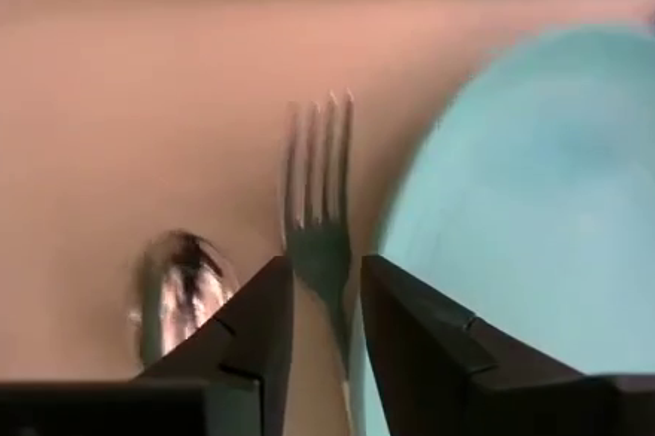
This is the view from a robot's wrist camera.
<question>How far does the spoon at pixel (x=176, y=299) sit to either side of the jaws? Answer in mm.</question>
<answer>43 millimetres left</answer>
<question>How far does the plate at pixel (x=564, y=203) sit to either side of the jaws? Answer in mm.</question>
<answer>105 millimetres right</answer>
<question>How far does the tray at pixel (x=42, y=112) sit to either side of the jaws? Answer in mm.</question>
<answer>80 millimetres left</answer>
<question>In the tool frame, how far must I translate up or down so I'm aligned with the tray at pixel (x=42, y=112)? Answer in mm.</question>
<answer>32 millimetres up</answer>
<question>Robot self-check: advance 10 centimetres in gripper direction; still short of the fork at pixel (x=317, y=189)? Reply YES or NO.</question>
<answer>NO</answer>
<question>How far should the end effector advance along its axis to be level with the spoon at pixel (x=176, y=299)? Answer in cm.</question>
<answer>Approx. 2.1 centimetres</answer>
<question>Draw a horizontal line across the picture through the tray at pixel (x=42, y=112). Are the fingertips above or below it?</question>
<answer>Below</answer>
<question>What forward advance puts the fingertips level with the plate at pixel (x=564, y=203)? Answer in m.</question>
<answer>Approx. 0.098 metres</answer>
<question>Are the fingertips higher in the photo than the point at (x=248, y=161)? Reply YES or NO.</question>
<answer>NO</answer>
